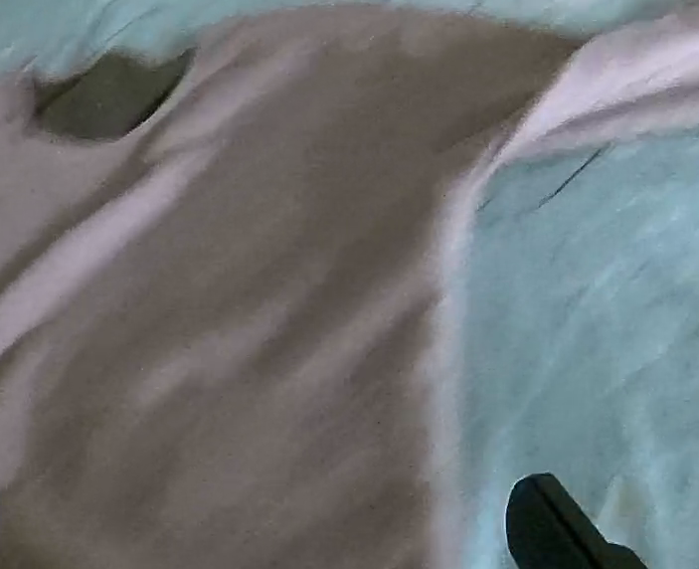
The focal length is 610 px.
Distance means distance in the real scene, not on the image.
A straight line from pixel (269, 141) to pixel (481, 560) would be 0.244 meters long.
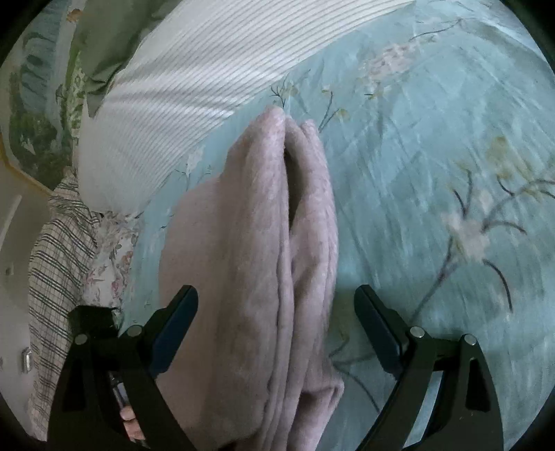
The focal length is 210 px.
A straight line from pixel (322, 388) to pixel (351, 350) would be 0.026 meters long.
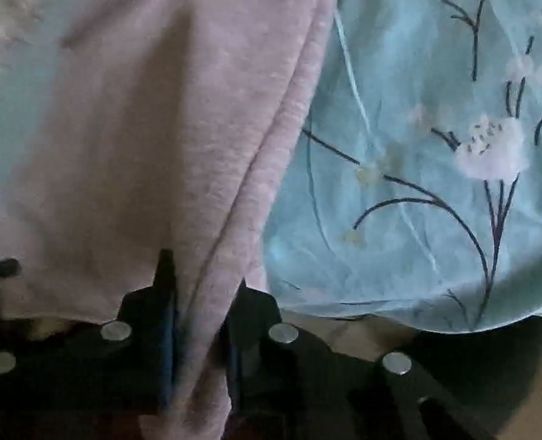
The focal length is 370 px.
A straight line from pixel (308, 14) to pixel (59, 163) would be 0.292 meters long.
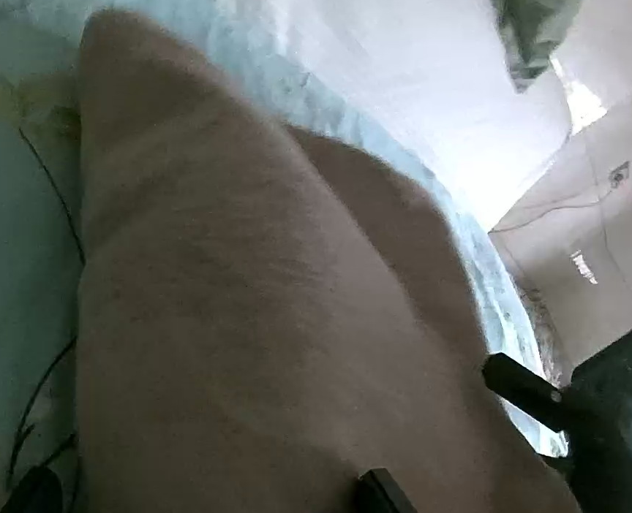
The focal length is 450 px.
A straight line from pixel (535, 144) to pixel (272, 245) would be 0.734 meters long.
